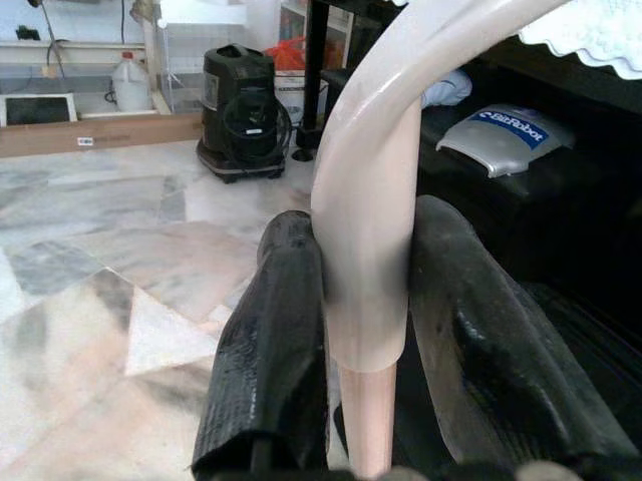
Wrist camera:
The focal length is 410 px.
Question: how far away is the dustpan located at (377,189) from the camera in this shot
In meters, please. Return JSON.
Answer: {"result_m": 0.074}

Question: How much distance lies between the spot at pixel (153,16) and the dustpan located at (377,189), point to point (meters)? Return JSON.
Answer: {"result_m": 1.986}

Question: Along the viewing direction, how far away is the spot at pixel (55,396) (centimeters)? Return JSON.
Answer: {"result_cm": 79.7}

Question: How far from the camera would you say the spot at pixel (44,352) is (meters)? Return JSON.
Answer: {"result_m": 0.864}

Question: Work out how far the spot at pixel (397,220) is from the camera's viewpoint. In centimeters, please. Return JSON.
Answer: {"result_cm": 7.9}

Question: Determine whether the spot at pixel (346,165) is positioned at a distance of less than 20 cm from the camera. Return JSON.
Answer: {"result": true}

